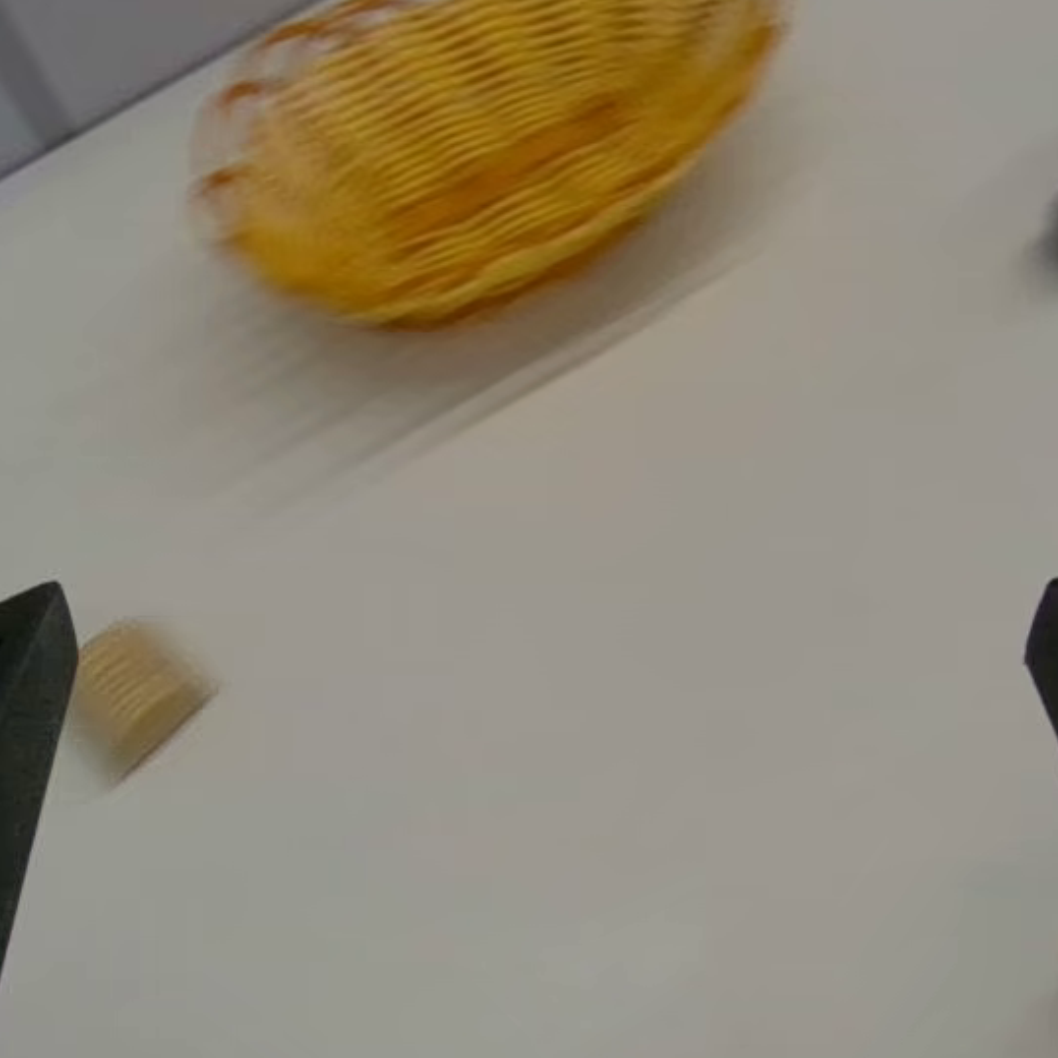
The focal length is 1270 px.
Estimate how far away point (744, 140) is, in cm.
40.1
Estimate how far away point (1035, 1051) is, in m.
0.287
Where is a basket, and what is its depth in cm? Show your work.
Location: (459, 124)
Endpoints: (197, 140), (708, 140)
Apparent size = 708 − 197 = 511 px
Physical size ≈ 15.2 cm
Depth = focal length × physical size / apparent size = 1270 × 15.2 / 511 = 37.8 cm
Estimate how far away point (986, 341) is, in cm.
36.0
